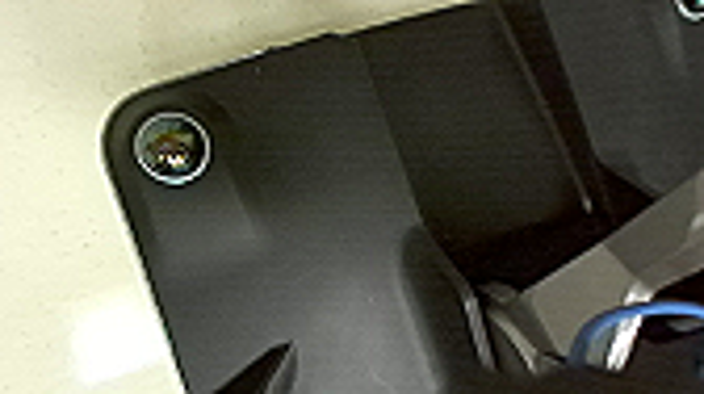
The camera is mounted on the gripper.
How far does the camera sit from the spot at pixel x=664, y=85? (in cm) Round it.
Approx. 40cm.
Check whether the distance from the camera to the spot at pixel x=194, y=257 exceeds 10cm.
Yes.
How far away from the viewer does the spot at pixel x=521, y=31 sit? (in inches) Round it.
Approx. 16in.
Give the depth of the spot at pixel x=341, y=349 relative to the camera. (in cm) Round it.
Approx. 31cm.
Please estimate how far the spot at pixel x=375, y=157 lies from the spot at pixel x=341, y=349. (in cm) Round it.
Approx. 16cm.
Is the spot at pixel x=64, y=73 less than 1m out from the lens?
Yes.
